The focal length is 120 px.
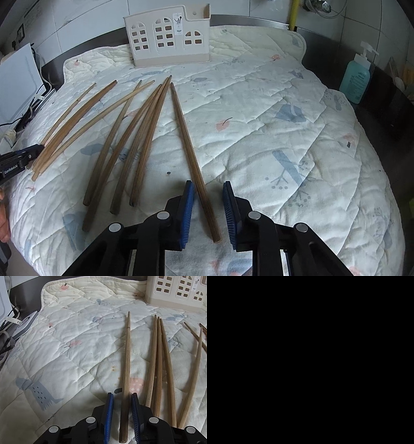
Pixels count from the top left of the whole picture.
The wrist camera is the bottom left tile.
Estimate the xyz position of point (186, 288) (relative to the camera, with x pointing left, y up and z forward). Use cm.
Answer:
(-21.6, 20.3, 23.7)

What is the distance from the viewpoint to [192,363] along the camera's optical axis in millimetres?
146

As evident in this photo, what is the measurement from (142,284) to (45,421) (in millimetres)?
384

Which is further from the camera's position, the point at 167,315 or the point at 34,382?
the point at 167,315

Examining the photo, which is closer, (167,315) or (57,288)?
(167,315)

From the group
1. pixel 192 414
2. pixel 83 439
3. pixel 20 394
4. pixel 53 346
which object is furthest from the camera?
pixel 53 346

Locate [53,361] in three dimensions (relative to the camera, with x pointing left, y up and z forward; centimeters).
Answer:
(7.4, -0.2, 16.8)

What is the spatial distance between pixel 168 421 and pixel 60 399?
118mm

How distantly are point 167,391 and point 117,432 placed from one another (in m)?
0.072

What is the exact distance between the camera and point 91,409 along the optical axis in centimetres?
11.6

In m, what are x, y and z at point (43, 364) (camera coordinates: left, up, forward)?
(0.089, -0.005, 0.166)

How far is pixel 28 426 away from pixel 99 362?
121 millimetres

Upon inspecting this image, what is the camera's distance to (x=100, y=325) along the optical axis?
22.4cm

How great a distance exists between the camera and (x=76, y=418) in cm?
11.0

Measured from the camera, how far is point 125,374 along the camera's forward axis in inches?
5.48

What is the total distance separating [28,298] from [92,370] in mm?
427

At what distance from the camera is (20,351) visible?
19.6 cm

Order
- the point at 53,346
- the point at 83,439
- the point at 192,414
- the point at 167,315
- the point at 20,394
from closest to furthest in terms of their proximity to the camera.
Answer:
the point at 83,439 → the point at 192,414 → the point at 20,394 → the point at 53,346 → the point at 167,315

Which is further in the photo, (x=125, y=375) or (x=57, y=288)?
(x=57, y=288)

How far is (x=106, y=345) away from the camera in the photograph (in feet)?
0.599

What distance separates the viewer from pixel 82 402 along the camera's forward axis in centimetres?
12.2

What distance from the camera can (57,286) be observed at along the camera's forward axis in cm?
31.8

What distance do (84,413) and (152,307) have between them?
0.301 m
